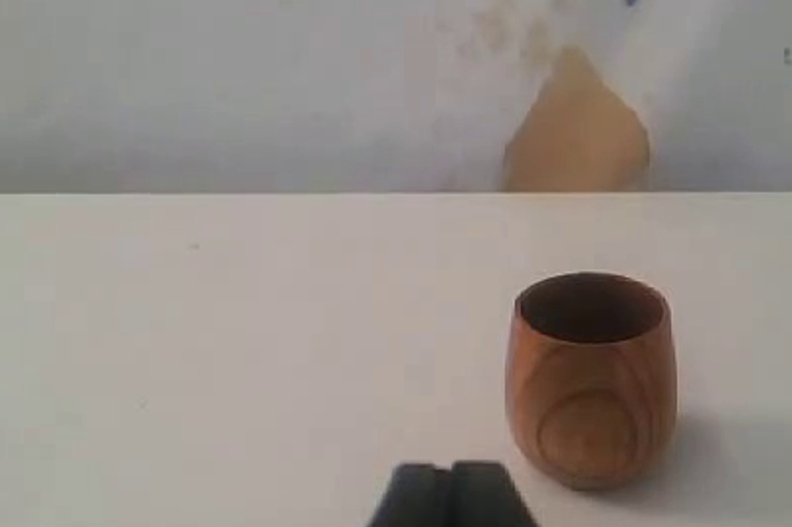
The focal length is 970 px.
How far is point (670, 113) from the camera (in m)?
0.749
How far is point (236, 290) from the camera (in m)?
0.628
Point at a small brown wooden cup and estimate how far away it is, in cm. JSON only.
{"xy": [591, 369], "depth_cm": 39.5}
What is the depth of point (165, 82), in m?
0.783
